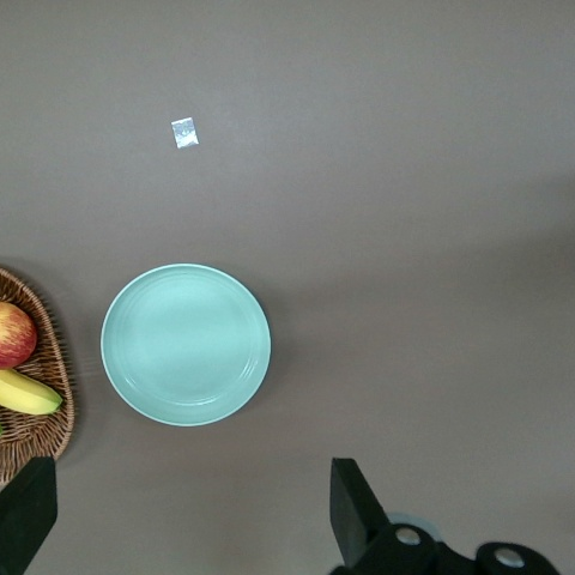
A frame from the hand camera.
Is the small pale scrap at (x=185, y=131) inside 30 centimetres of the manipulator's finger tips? No.
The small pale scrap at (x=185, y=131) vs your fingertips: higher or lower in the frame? Higher.
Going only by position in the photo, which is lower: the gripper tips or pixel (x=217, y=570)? Pixel (x=217, y=570).
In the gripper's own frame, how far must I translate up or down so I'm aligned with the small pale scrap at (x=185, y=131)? 21.1 centimetres up.
